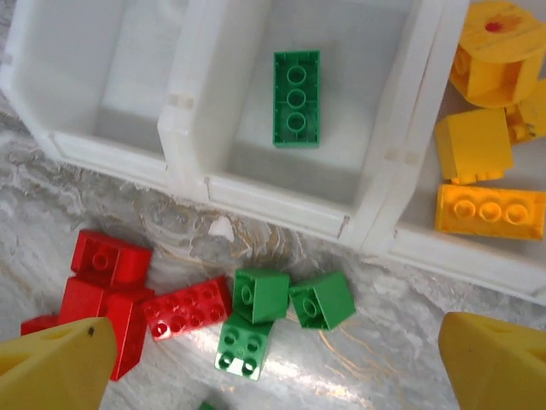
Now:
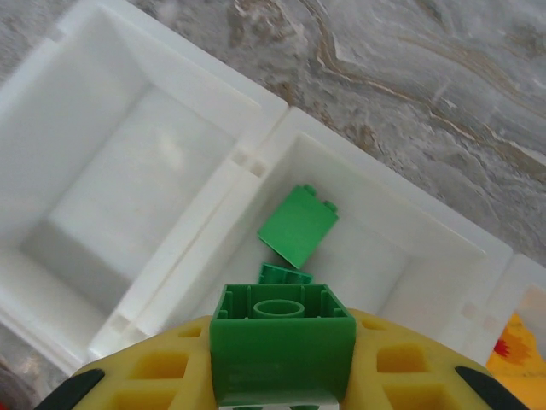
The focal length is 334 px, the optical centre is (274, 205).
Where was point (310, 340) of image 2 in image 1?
moved
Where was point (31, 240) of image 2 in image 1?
[99, 125]
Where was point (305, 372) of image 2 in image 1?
moved
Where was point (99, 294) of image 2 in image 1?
hidden
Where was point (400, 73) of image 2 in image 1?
out of view
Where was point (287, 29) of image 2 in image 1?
out of view
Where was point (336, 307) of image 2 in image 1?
on the gripper
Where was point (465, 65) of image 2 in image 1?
out of view
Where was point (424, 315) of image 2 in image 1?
[414, 18]
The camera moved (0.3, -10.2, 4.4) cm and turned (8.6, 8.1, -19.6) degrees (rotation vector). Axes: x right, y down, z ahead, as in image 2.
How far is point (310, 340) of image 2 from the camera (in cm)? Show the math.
In image 1: it moved, so can't triangulate
Depth by eye ≈ 6.9 cm
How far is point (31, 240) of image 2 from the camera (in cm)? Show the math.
In image 1: (99, 125)
Lens distortion: small
With the camera's turn undone = (99, 125) rotated by (-8.6, -8.1, 19.6) degrees = (74, 107)
Shift in y = 107 − 240 = -133 px
Pixels from centre = 107 − 205 = -98 px
Depth = (focal length × move down − pixels from centre × move ahead) ÷ shift = (334 × (-10.2) − (-98) × 4.4) ÷ (-133) = (-3406.8 − (-431.2)) ÷ (-133) = -2975.6 ÷ (-133) = 22.4 cm
